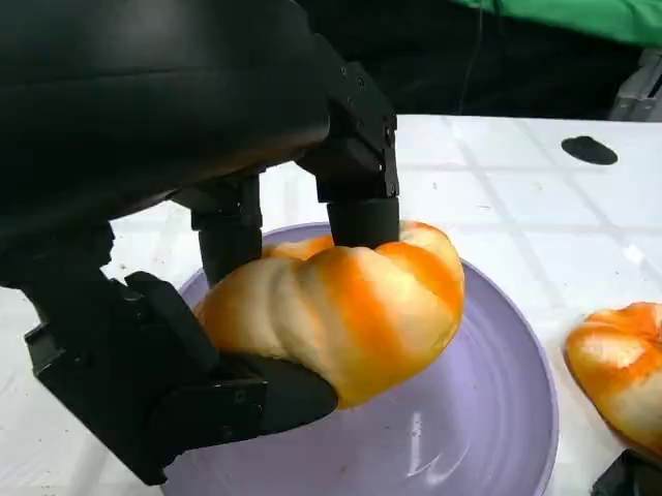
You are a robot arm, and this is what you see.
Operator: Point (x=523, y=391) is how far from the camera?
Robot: 20.0 cm.
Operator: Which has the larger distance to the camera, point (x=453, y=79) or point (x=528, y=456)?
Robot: Point (x=453, y=79).
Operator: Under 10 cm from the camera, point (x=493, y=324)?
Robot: No.
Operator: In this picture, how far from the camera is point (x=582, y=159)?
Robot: 40.8 cm.
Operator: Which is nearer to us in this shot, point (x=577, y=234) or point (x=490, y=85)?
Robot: Point (x=577, y=234).
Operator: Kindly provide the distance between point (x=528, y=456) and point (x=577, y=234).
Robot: 20.6 cm.
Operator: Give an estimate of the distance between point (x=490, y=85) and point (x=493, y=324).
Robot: 54.9 cm.
